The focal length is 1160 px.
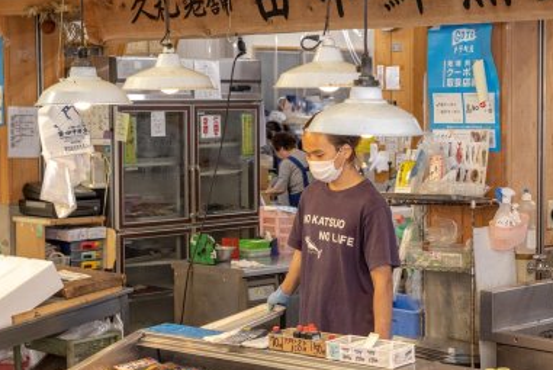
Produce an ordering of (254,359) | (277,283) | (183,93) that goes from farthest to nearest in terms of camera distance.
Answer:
(183,93) > (277,283) > (254,359)

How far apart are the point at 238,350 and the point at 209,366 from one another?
0.22 meters

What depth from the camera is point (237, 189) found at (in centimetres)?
1104

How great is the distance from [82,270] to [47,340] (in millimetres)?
767

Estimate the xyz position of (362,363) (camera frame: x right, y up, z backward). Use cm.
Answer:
(34, -70, -453)

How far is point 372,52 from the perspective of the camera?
11.9 meters

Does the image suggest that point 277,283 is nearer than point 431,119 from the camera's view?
No

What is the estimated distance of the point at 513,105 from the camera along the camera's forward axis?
6.60 metres

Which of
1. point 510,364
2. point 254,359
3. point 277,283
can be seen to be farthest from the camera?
point 277,283

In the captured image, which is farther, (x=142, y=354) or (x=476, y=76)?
(x=476, y=76)

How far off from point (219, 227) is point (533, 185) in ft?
15.0

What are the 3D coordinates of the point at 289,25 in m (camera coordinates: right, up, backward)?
(0.08, 0.99, -7.18)

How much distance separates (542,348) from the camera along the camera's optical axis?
5.74 metres

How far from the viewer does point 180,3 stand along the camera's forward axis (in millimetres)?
7874

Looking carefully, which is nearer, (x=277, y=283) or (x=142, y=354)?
(x=142, y=354)

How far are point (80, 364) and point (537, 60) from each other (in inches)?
123

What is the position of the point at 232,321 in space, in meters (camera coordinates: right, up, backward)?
(-0.21, -0.65, -5.52)

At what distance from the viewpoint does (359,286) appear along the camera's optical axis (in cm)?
550

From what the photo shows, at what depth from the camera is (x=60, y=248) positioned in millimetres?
9678

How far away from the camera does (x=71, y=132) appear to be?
7.99 m

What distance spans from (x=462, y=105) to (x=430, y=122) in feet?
0.85

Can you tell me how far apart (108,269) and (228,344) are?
504 centimetres

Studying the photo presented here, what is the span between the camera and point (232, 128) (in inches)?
430
